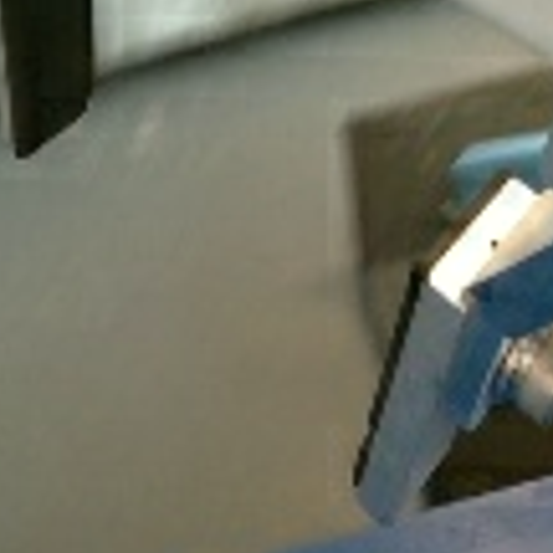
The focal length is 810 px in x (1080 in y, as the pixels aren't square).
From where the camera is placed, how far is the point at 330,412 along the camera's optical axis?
25.8 cm

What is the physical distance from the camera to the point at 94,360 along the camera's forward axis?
282mm

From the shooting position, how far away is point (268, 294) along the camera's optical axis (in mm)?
296

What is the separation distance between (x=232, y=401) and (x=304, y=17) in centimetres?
18.9

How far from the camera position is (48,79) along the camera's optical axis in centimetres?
15.9

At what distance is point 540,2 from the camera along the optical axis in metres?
0.073

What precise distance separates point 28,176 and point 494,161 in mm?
202

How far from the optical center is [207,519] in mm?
236

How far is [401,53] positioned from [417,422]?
0.931ft

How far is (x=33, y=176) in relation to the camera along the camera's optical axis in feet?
1.180

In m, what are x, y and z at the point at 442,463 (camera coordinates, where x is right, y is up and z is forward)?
(0.045, -0.039, 0.228)

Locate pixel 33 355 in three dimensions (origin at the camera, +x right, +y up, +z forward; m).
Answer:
(-0.089, -0.021, 0.287)

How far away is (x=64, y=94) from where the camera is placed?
0.163m

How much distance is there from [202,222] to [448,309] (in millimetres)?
225

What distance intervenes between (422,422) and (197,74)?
30.0cm

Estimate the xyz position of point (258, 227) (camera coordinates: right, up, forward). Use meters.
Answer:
(-0.008, 0.014, 0.319)

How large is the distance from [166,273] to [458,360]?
208 mm

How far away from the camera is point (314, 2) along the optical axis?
40.1cm
